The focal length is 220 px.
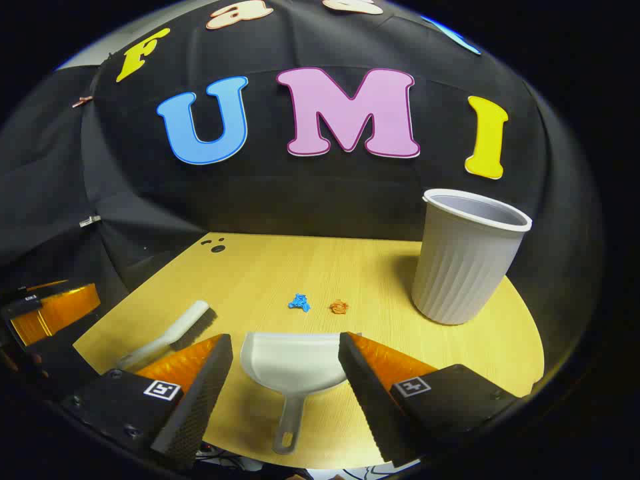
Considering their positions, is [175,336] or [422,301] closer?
[175,336]

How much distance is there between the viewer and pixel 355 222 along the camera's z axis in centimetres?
75.1

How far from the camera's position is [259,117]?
556mm

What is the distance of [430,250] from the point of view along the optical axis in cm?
37.4

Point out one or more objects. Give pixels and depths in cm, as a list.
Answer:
- orange scrap (339, 307): 43.0 cm
- white ribbed garbage bin (465, 260): 29.6 cm
- white dustpan (292, 367): 29.3 cm
- blue scrap (299, 303): 43.7 cm
- yellow wooden desktop (269, 267): 60.7 cm

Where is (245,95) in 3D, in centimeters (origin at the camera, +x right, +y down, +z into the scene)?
(-21.3, -54.0, 50.6)

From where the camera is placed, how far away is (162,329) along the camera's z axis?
13.13 inches

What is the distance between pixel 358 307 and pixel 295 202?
1.498 ft

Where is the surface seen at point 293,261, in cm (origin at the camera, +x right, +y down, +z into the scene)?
(-7.9, 7.5, 63.7)

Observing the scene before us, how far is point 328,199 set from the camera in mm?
709

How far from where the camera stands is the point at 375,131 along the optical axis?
1.847ft

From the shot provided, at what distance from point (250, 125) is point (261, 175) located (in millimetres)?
204

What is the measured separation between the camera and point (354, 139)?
586mm

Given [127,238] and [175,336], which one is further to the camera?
[127,238]

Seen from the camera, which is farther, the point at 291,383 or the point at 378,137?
the point at 378,137

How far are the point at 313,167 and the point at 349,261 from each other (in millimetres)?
350

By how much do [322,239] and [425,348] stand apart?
564mm

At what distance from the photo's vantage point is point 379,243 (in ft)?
2.484
